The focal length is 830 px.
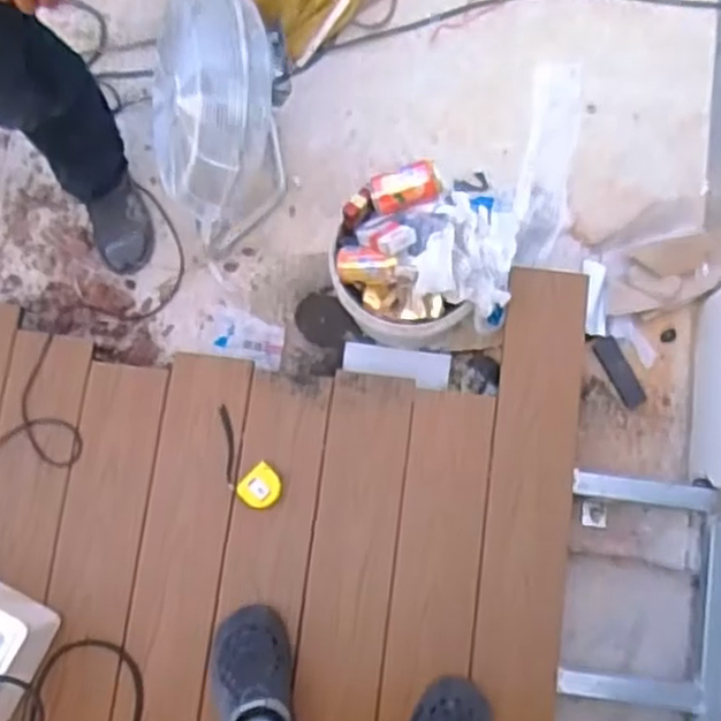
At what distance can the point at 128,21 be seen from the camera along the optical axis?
1694 millimetres

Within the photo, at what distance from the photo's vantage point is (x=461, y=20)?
1.663 metres

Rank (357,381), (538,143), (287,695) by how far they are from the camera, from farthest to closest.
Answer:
(538,143) > (357,381) > (287,695)

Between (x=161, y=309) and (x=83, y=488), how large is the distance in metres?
0.377

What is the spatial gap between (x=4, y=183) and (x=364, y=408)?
2.803 feet

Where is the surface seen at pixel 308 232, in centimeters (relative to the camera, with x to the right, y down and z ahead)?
(-10.1, -24.8, 160.5)

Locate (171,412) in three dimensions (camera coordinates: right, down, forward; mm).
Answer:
(-321, 89, 1406)

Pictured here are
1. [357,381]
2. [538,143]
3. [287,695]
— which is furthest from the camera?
[538,143]

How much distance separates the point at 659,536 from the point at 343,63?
1.073 metres

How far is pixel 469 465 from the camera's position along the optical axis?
1375 millimetres

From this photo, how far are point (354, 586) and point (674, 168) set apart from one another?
97.6 cm

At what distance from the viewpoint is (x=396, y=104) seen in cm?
164.1

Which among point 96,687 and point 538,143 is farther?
point 538,143

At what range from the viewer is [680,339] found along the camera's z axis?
1521mm

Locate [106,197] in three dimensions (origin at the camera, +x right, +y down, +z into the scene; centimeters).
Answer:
(-47.3, -30.3, 155.5)

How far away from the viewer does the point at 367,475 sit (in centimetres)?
137.7

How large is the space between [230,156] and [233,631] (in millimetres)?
746

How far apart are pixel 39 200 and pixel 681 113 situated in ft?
4.101

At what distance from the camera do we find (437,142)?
5.322 feet

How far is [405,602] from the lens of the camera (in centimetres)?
134.1

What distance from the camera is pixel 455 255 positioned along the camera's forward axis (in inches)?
51.71

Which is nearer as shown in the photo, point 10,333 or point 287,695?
point 287,695
